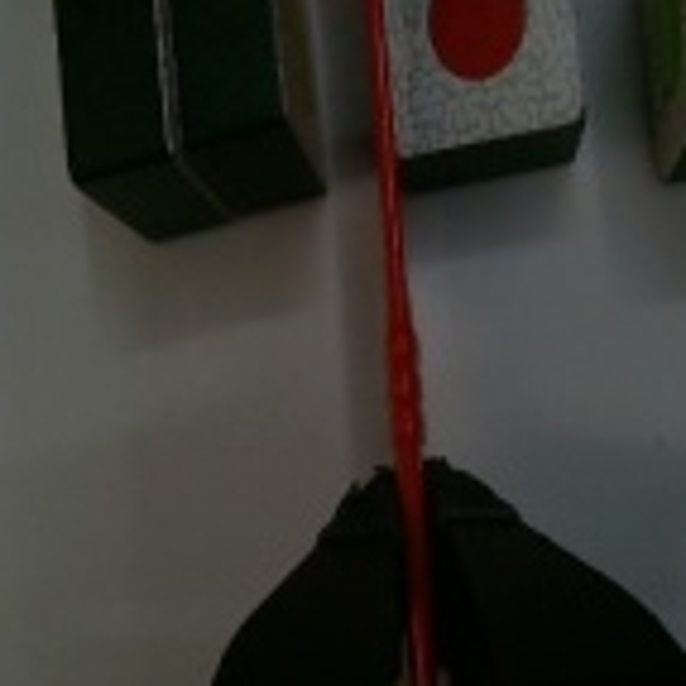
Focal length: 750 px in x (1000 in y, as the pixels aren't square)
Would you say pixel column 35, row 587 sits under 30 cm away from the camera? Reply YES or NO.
YES

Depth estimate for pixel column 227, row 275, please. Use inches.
Roughly 6.8 in from the viewpoint.

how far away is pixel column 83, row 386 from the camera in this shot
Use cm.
17.9 cm or so.

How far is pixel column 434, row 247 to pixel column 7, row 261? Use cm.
They're about 10.3 cm apart.

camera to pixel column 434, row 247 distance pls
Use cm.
16.4 cm, roughly.

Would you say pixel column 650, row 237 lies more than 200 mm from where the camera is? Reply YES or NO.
NO

